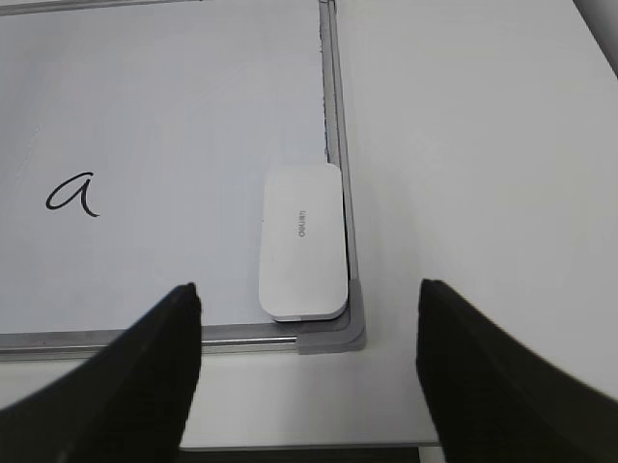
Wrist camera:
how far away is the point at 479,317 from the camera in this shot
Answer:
10.0 centimetres
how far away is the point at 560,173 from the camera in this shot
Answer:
41.1 centimetres
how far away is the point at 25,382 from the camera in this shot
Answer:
34.3 centimetres
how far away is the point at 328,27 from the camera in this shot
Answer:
54.6 centimetres
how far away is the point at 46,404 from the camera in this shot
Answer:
6.9 centimetres
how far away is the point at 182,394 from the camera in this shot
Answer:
10.4 centimetres
